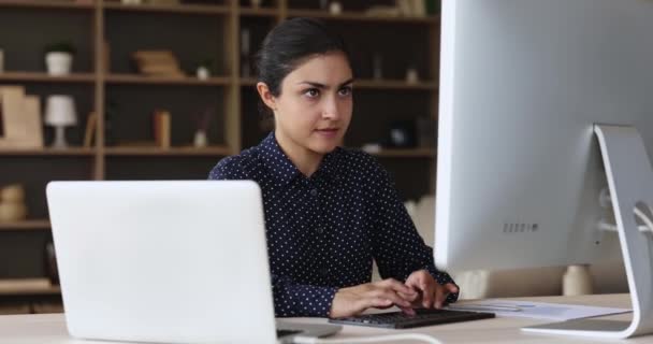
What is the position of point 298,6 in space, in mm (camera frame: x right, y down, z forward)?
(-158, -913, 6078)

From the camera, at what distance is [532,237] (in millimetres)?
1611

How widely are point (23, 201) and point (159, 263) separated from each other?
4.20 m

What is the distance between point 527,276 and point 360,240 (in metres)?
1.68

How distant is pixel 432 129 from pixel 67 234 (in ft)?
15.5

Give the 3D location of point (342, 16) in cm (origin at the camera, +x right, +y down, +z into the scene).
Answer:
(8, -83, 587)

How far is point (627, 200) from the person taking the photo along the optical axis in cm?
165

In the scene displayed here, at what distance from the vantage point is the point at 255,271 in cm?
146

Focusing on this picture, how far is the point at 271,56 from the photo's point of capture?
227 cm

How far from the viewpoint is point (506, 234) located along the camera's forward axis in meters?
1.58

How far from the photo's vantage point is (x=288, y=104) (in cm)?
216

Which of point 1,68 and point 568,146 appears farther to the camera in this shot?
point 1,68

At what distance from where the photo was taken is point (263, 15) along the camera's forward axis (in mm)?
5777

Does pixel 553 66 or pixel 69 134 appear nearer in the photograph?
pixel 553 66

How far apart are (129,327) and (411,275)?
0.58m

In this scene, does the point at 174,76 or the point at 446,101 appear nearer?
the point at 446,101

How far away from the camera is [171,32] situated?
5863 mm

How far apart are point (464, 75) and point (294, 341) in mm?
433

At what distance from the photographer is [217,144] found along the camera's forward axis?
594 centimetres

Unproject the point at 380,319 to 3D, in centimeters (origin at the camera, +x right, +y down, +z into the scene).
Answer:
(9, 23, 174)

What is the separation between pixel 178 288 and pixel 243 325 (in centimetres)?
11
